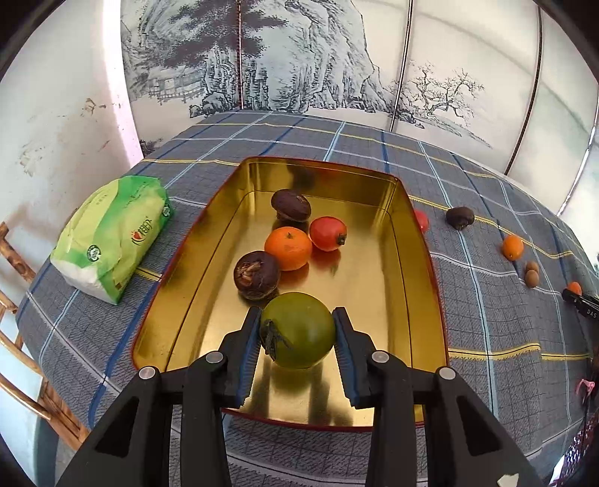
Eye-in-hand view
Query: Measure the painted screen near (300, 56) to the red fruit near (328, 234), straight line. [mm] Number only.
Result: 632
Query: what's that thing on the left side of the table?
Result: it's a soft plastic pack that looks like tissues.
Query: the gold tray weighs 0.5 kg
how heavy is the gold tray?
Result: 0.5 kg
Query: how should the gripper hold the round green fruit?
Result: gently, without squeezing too hard
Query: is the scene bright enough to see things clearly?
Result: yes, it's well lit
Query: More than 300 mm between the camera and point (380, 327)? (yes/no)
Result: No.
Query: camera to the orange mandarin near (288, 248) distance pls
[mm] Number only.
Result: 177
